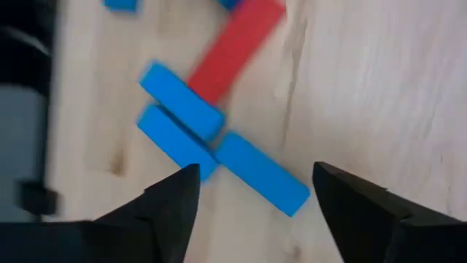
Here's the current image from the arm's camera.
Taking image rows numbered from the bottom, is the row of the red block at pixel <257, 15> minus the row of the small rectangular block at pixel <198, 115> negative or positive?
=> positive
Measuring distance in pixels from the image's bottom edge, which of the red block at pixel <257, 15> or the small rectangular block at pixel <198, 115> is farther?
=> the red block
